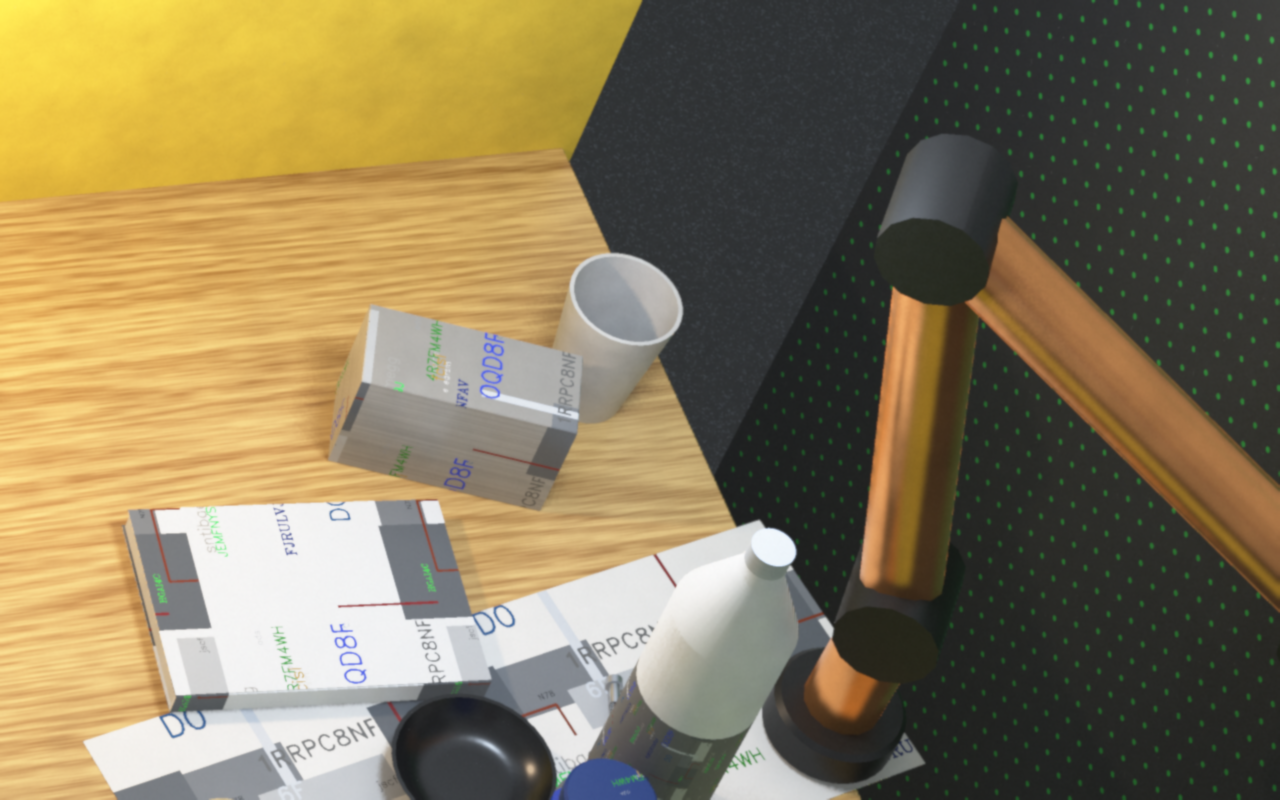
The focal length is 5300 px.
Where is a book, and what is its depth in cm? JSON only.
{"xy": [304, 604], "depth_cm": 366.5}
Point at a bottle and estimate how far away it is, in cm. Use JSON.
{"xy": [705, 671], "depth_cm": 347.1}
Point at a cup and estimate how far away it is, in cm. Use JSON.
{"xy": [615, 327], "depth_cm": 388.2}
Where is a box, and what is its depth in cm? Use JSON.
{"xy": [456, 408], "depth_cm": 372.7}
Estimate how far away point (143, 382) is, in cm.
377.0
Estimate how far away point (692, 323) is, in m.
4.81
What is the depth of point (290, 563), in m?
3.68
